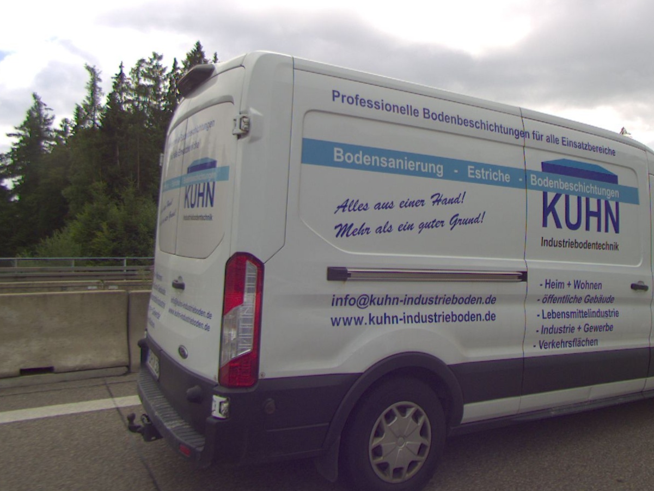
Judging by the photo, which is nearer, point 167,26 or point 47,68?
point 47,68

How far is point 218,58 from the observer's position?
259 centimetres

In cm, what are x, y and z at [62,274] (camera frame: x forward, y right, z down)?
(222, -107, 11)

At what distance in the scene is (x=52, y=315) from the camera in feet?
7.21

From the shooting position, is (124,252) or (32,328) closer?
(32,328)

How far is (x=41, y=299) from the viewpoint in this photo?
221cm

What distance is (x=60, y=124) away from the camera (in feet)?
7.36

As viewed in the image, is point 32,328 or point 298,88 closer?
point 32,328

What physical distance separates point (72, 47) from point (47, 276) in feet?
3.00

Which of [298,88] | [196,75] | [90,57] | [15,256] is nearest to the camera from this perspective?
[15,256]

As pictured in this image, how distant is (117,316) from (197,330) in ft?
1.17

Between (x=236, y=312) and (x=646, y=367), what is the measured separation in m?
5.74

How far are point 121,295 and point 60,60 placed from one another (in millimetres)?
976

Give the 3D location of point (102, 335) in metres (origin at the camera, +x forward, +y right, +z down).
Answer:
(2.30, -0.95, 0.36)

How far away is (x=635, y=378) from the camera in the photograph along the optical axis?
19.3 ft

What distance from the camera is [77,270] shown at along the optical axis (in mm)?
2238

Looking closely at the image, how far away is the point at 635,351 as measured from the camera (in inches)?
280

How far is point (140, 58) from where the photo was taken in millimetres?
2402

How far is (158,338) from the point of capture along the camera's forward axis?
2.42m

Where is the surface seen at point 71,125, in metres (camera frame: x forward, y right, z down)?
(2.27, -1.07, -0.48)

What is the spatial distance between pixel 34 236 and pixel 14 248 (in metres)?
0.08

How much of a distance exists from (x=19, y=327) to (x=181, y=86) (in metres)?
1.19

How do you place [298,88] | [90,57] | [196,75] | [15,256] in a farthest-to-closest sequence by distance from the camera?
[298,88] → [196,75] → [90,57] → [15,256]
